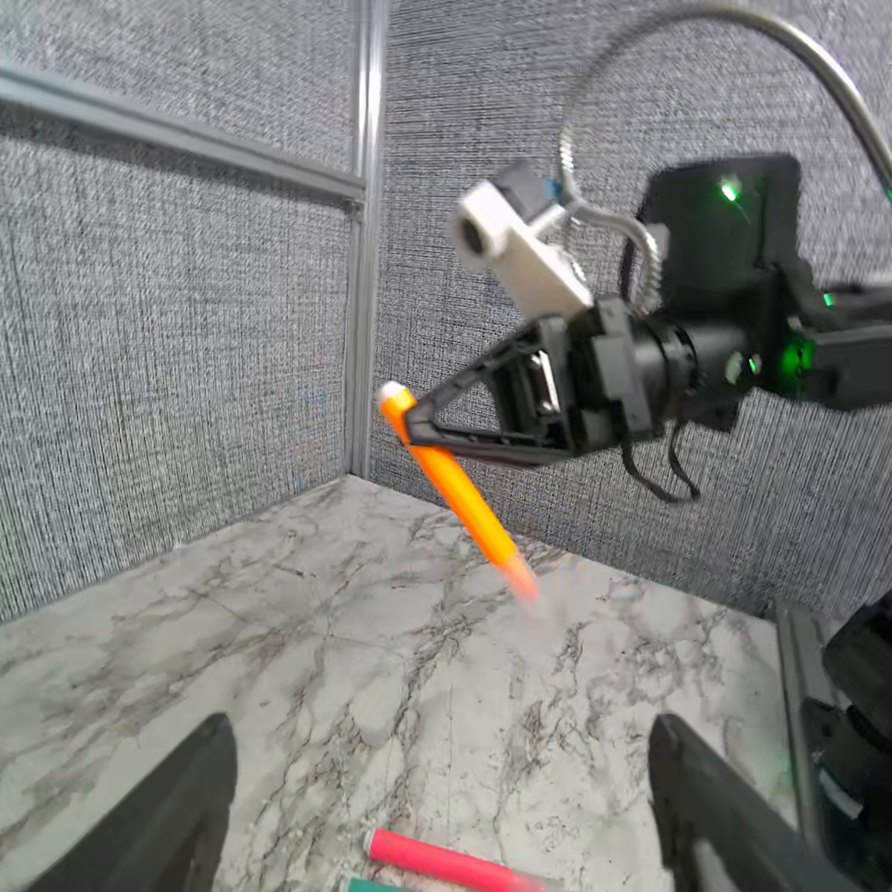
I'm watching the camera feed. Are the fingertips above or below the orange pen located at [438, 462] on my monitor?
below
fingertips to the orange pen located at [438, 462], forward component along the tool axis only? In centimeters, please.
15.0 centimeters
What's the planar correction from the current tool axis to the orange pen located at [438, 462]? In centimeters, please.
0.1 centimeters right, 2.4 centimeters down
